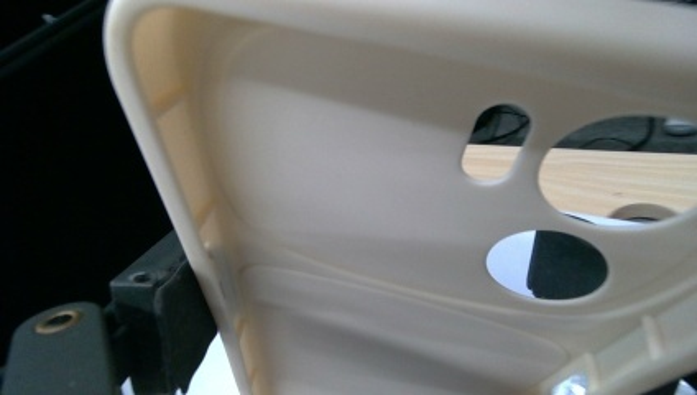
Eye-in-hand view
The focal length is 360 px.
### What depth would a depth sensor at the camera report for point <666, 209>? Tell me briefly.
The depth of point <666, 209> is 0.250 metres.

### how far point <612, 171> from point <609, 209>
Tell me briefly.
Between point <612, 171> and point <609, 209>, the distance is 0.037 metres.

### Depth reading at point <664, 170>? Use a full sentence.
The distance from the camera to point <664, 170> comes out to 0.267 metres.

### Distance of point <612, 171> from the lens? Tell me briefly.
The distance from the camera to point <612, 171> is 0.285 metres.

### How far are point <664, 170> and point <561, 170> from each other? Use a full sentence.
Measured in 3D, the distance from point <664, 170> to point <561, 170> is 0.068 metres.

